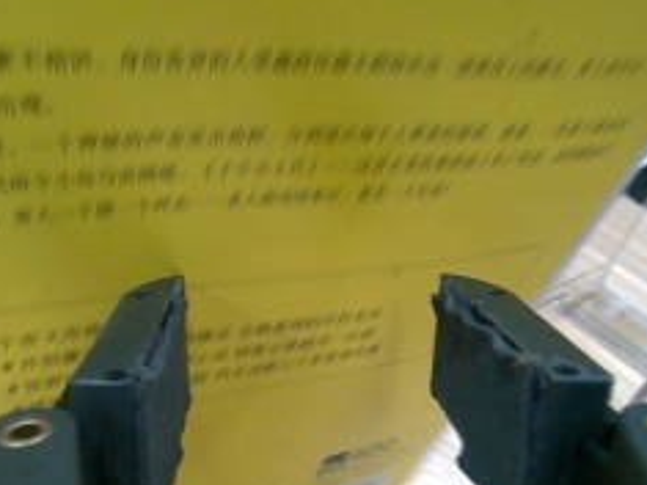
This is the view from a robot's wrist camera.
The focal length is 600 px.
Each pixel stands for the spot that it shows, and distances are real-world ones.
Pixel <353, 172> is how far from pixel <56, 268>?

approximately 5.8 cm

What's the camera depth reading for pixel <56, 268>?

approximately 10.1 cm

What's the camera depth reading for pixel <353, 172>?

approximately 11.7 cm

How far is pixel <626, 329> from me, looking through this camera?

approximately 36.3 cm

